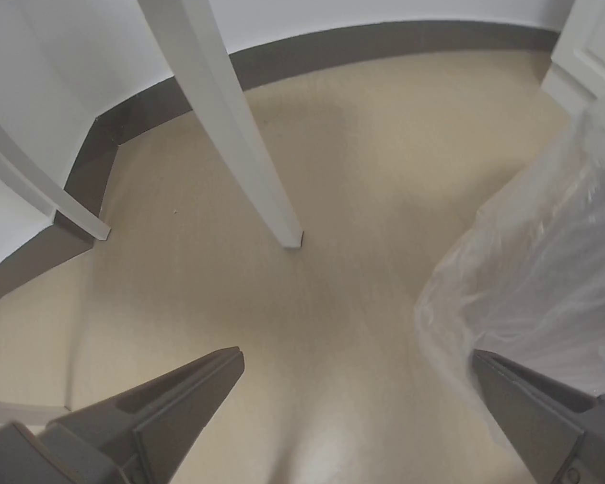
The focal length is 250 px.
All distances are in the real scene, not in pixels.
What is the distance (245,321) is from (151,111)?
52.6 centimetres

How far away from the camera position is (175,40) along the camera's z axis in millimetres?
103

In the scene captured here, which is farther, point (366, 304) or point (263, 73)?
point (263, 73)

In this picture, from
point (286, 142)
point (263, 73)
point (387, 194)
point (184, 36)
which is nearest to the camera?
point (184, 36)

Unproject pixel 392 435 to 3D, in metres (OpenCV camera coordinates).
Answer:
(0.083, 0.204, 0.207)

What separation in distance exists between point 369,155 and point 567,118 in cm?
51.7

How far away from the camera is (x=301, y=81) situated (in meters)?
0.501

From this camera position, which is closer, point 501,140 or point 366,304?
point 366,304

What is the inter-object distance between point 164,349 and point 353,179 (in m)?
0.353

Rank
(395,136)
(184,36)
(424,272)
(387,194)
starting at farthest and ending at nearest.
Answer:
(395,136), (387,194), (424,272), (184,36)

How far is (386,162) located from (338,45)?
1.119 ft

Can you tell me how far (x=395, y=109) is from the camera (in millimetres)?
408

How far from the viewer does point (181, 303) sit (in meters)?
0.325

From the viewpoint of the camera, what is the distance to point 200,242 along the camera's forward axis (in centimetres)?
36.0

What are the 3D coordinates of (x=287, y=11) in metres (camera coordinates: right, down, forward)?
(-0.052, -0.455, 0.383)

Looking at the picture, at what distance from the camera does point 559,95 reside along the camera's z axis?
0.331 metres

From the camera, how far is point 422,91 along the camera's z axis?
0.421 metres

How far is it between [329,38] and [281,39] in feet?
0.341

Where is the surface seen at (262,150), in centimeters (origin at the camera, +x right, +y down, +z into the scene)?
(-3.4, -7.3, 19.4)

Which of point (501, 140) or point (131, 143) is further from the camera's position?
point (131, 143)

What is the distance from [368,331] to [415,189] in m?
0.207

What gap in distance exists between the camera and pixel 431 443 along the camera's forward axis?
0.631ft

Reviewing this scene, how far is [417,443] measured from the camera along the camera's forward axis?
19.7cm
